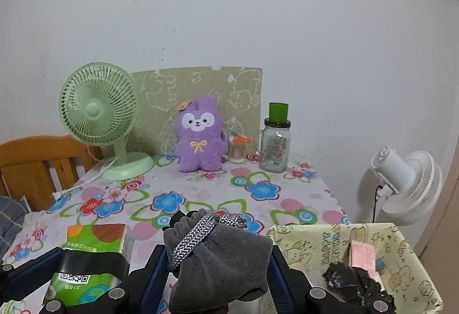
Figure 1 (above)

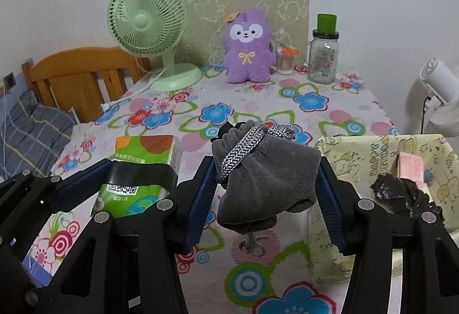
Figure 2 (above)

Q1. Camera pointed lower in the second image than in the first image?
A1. Yes

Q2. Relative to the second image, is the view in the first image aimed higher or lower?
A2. Higher

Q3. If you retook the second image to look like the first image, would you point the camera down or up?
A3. Up

